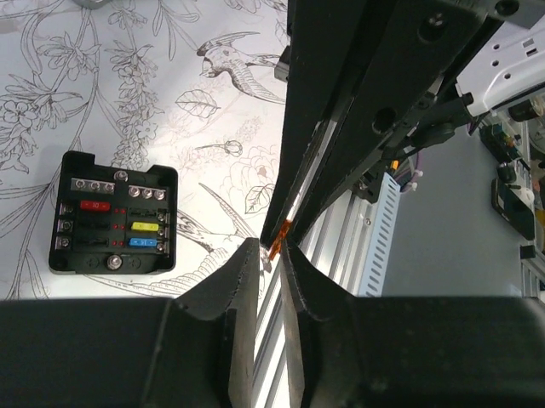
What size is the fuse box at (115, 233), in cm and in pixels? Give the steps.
Real span ≈ 8.4 cm
Edges: (110, 273), (124, 169)
Span in the image = √((124 − 110)² + (273 − 169)²) = 105 px
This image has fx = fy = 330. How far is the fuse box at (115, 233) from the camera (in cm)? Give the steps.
Distance from the camera = focal length × real span ÷ span in the image = 330 × 8.4 ÷ 105 = 26.4 cm
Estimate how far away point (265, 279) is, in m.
0.346
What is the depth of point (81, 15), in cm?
30.9
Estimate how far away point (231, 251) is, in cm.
33.2
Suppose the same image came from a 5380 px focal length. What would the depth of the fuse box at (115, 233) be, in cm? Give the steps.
Distance from the camera = focal length × real span ÷ span in the image = 5380 × 8.4 ÷ 105 = 430.4 cm
